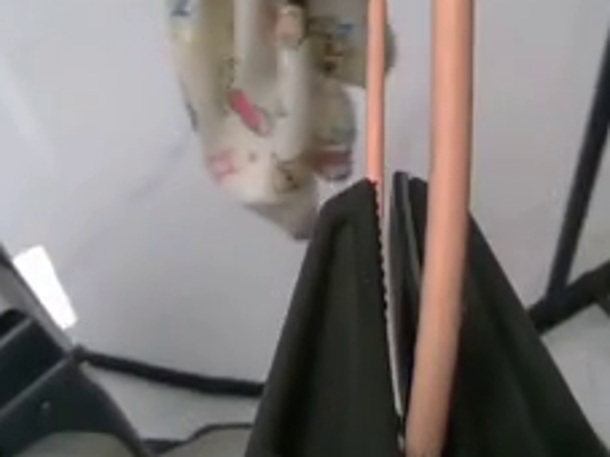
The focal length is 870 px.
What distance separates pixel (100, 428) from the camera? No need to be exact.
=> Roughly 0.5 meters.
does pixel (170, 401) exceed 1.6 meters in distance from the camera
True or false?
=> False.
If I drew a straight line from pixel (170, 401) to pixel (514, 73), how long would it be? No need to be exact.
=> Roughly 0.8 meters.
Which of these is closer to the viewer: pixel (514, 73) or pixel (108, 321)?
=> Pixel (108, 321).
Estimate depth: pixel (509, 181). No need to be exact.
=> Roughly 1.3 meters.
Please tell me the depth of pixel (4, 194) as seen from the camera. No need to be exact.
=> Roughly 1.3 meters.
